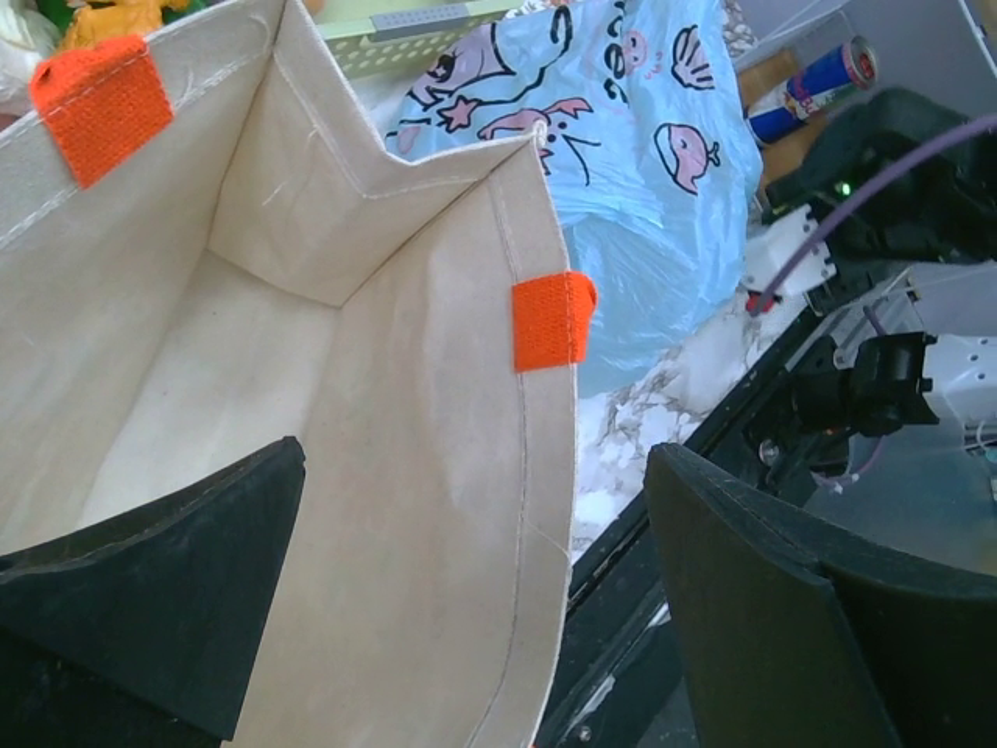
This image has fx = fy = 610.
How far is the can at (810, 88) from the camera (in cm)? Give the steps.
Actual size ≈ 4.5 cm
Edge pixels: (801, 72), (823, 110)
Size in the image = √((823 − 801)² + (110 − 72)²) = 44 px
Depth = focal length × actual size / size in the image = 610 × 4.5 / 44 = 62.4 cm
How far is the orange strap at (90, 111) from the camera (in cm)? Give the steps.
Actual size ≈ 3.6 cm
Edge pixels: (50, 132), (157, 78)
Size in the image = √((157 − 50)² + (132 − 78)²) = 120 px
Depth = focal length × actual size / size in the image = 610 × 3.6 / 120 = 18.3 cm
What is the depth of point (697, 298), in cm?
40.1
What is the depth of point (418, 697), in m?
0.255
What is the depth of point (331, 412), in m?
0.409
